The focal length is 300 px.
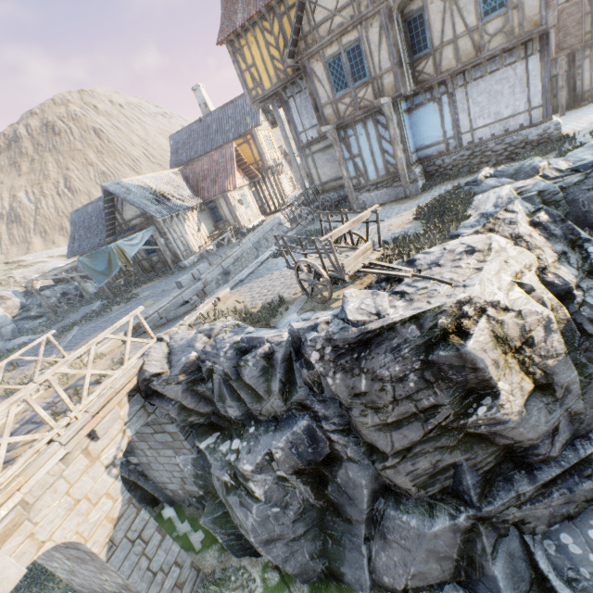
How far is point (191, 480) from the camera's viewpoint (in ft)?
32.2

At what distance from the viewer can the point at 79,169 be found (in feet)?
247

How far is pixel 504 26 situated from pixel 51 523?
19.0 metres

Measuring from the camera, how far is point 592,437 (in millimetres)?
6285

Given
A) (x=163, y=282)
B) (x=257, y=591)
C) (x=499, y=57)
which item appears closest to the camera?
(x=257, y=591)

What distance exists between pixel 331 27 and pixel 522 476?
16.0 metres

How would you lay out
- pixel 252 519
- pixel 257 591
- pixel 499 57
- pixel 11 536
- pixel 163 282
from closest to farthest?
pixel 11 536 < pixel 252 519 < pixel 257 591 < pixel 499 57 < pixel 163 282

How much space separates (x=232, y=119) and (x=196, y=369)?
82.4 ft

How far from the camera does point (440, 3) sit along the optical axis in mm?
10906

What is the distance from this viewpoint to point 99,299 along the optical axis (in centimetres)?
2158

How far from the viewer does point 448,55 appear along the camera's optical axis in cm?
1152

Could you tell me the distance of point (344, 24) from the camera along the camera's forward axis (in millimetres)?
11672

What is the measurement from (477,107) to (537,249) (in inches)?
378

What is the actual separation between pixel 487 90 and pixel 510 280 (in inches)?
434

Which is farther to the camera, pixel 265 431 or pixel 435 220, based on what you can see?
pixel 435 220

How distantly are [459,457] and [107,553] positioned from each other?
25.6 feet

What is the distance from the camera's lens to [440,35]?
11.3m

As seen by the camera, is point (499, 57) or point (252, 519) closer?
point (252, 519)

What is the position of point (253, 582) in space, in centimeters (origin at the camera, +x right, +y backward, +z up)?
(-118, -811, -782)

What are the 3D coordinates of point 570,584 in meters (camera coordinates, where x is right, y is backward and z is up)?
(5.83, -6.32, -6.13)

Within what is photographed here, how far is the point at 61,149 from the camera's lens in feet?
260

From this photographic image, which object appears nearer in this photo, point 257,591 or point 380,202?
point 257,591

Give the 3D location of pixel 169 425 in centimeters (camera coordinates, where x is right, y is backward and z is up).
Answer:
(-379, -881, -384)
